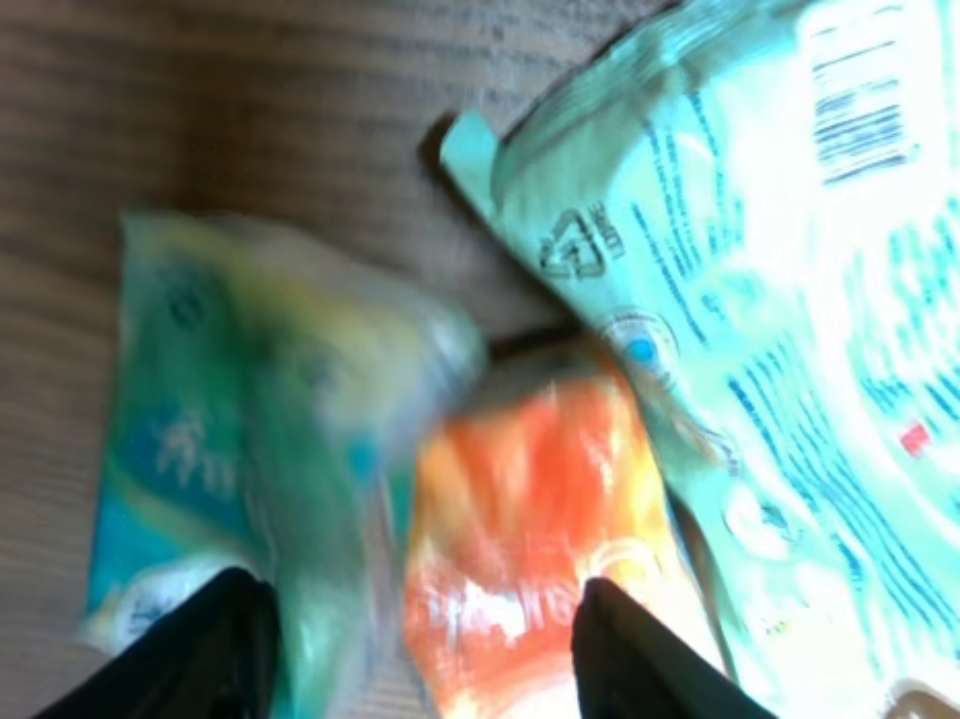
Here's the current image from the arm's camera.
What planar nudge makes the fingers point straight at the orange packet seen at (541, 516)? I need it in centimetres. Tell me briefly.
Adjust 2.1 cm to the right and 0.4 cm up.
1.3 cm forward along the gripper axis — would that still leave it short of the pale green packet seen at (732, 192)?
Yes
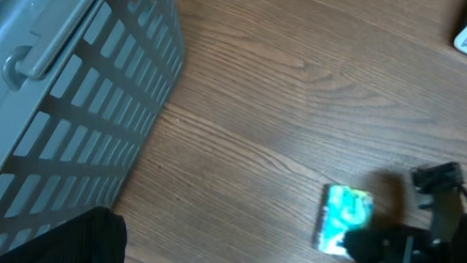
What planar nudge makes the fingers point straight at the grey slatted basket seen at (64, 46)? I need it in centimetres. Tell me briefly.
Adjust 10.3 cm to the left and 2.6 cm up.
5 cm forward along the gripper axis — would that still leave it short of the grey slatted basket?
Yes
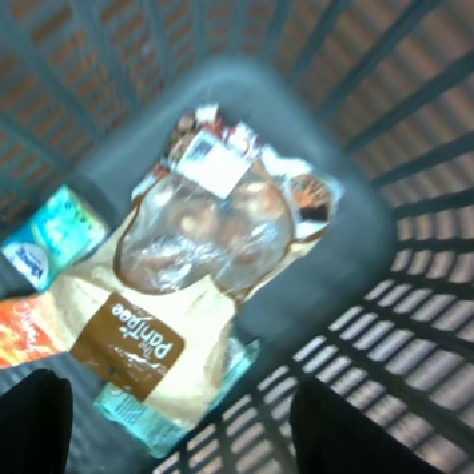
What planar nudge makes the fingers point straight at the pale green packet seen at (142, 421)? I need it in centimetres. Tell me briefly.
Adjust 2.8 cm to the left and 20.5 cm down.
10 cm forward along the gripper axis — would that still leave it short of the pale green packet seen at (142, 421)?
Yes
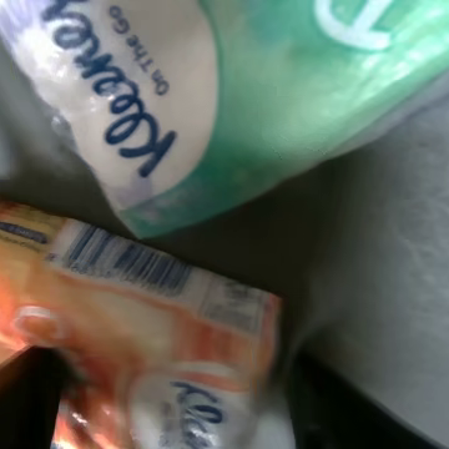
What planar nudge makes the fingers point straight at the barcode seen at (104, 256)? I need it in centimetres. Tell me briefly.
Adjust 1.2 cm to the left and 3.2 cm up.
